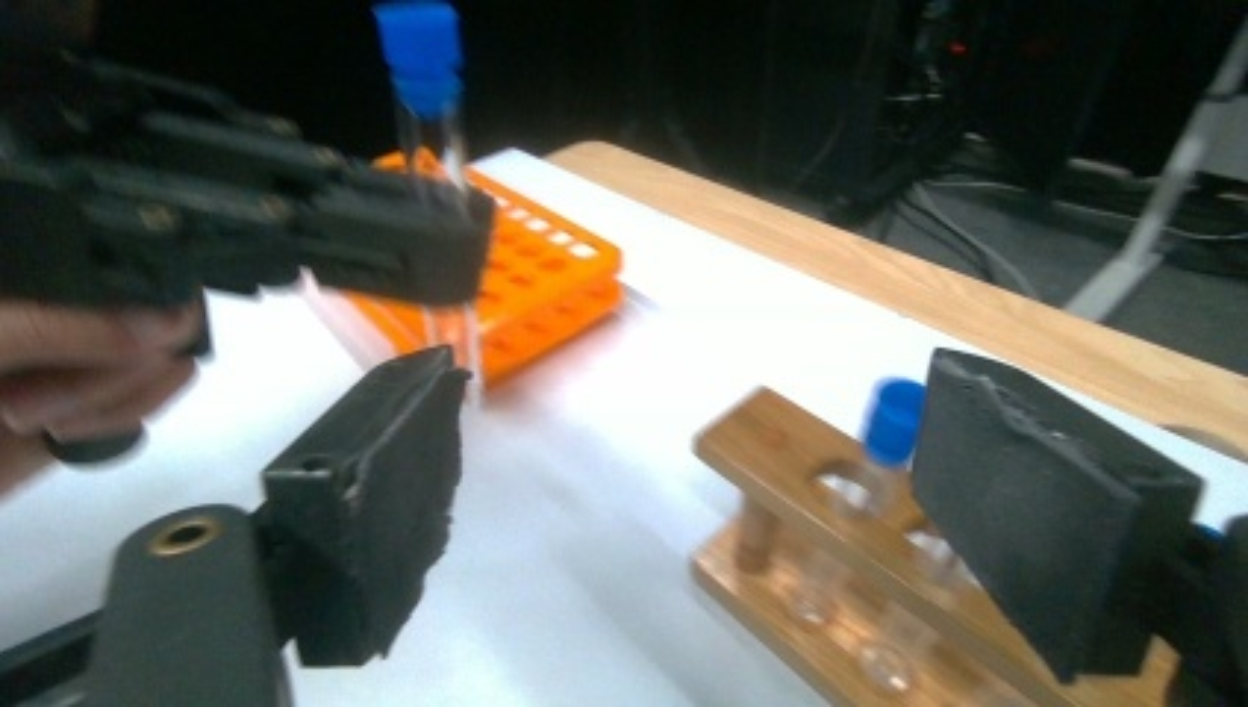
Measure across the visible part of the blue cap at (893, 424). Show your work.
Physical span: about 2.1 cm
Edge pixels: (885, 464), (902, 380)
Span in pixels = sqrt((902 - 885)^2 + (464 - 380)^2) = 86 px
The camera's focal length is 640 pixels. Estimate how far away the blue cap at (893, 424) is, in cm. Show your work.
Distance from the camera = focal length * physical span / span in pixels = 640 * 2.1 / 86 = 15.6 cm
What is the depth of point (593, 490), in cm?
29.7
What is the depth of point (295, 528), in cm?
6.7
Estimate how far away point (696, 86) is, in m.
1.55
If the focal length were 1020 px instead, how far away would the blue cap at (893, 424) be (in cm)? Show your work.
Distance from the camera = focal length * physical span / span in pixels = 1020 * 2.1 / 86 = 24.9 cm
